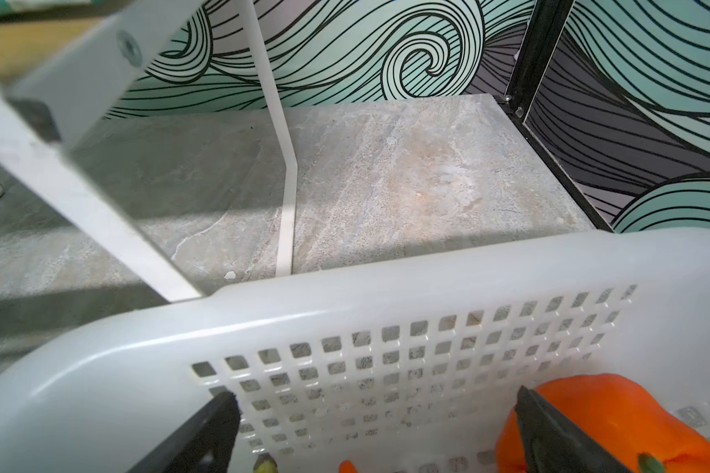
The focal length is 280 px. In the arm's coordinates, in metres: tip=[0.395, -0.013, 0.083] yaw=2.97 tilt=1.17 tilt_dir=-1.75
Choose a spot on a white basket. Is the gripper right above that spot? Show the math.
White basket: pixel (353, 311)
Where the gripper would land: (368, 432)
Offset right in the image: about -0.006 m
Offset up in the image: about 0.020 m
Image right, in the arm's axes = (cos(yaw), sin(yaw)) = (cos(2.97), sin(2.97)) = (-0.985, 0.171)
Image up, in the arm's axes = (-sin(yaw), cos(yaw)) = (-0.171, -0.985)
Move = offset right * image right + offset up * image up = -0.006 * (-0.985, 0.171) + 0.020 * (-0.171, -0.985) = (0.002, -0.021) m
New position = tip + move = (0.395, -0.013) + (0.002, -0.021) = (0.397, -0.034) m
Distance to move = sqrt(0.002^2 + (-0.021)^2) = 0.021 m
Lined up (within 0.02 m)? 0.021 >= 0.02, so no
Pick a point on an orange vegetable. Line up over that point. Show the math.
Orange vegetable: pixel (612, 415)
Where the gripper would land: (368, 432)
Offset right in the image: about 0.084 m
Offset up in the image: about -0.003 m
Image right, in the arm's axes = (cos(yaw), sin(yaw)) = (cos(2.97), sin(2.97)) = (-0.985, 0.171)
Image up, in the arm's axes = (-sin(yaw), cos(yaw)) = (-0.171, -0.985)
Move = offset right * image right + offset up * image up = 0.084 * (-0.985, 0.171) + (-0.003) * (-0.171, -0.985) = (-0.082, 0.017) m
New position = tip + move = (0.395, -0.013) + (-0.082, 0.017) = (0.313, 0.004) m
Distance to move = sqrt((-0.082)^2 + 0.017^2) = 0.084 m
Lined up already (within 0.02 m)? 0.084 >= 0.02, so no
